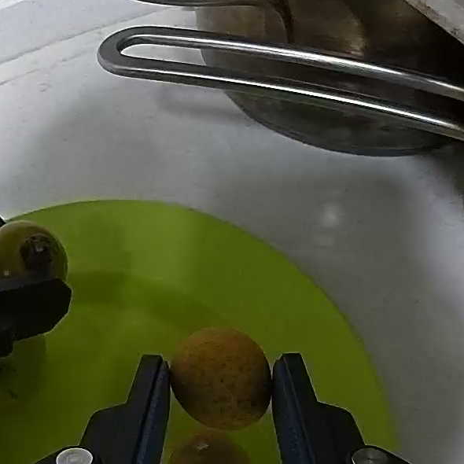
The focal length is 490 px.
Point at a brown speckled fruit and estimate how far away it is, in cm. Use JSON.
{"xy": [219, 372], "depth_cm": 11.6}
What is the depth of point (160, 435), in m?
0.10
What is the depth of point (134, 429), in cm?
8.8
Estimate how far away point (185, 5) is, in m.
0.18
